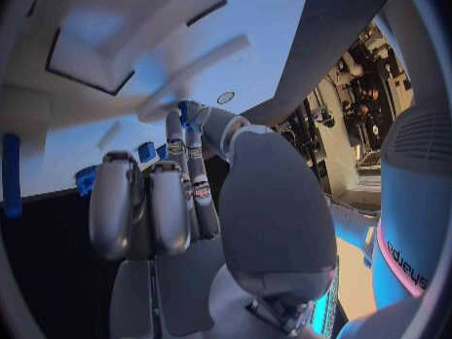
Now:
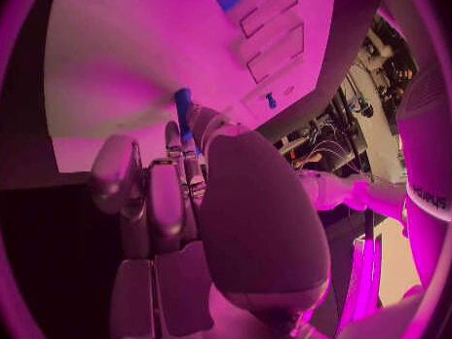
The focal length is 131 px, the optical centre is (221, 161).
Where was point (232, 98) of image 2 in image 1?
[112, 115]
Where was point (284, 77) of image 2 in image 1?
[210, 75]
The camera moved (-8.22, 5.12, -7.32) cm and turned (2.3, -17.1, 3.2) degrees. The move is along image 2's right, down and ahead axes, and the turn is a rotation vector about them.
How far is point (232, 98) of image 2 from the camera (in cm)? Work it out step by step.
In image 1: (112, 115)
Lens distortion: too large to triangulate
Estimated depth ≈ 18.6 cm
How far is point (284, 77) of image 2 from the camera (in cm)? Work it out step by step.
In image 1: (210, 75)
Lens distortion: too large to triangulate
Estimated depth ≈ 17.7 cm
